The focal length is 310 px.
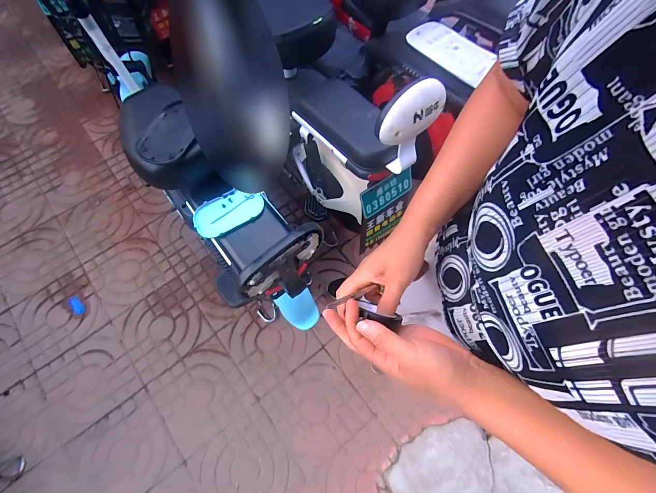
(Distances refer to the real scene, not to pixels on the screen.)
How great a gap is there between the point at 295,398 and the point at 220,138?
1.215m

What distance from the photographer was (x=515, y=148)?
0.825 ft

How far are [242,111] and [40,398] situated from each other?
1.378m

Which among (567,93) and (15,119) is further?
(15,119)

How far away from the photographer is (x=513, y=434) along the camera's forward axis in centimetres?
28.4

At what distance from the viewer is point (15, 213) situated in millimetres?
1423

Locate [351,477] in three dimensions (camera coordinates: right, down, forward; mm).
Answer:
(78, 777, 1055)

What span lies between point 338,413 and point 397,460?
0.808 ft

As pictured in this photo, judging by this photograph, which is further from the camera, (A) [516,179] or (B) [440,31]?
(B) [440,31]

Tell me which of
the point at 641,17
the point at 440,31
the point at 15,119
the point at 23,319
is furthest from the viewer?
the point at 15,119

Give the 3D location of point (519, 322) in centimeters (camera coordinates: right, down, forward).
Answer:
(16.6, 6.5, 27.0)

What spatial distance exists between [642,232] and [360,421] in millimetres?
1175

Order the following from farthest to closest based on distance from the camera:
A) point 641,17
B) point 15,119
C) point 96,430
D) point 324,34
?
1. point 15,119
2. point 96,430
3. point 324,34
4. point 641,17

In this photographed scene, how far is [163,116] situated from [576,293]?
2.566ft

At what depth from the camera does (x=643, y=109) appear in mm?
176

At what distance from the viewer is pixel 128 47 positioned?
4.015 ft

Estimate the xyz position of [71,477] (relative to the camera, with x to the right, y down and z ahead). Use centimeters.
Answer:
(-86.3, 77.8, 105.6)

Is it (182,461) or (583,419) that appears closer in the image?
(583,419)

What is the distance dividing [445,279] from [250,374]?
0.990 m

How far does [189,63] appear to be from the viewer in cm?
119.3

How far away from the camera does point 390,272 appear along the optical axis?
0.371 metres

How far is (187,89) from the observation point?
1296 millimetres

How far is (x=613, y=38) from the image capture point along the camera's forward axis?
17.9cm
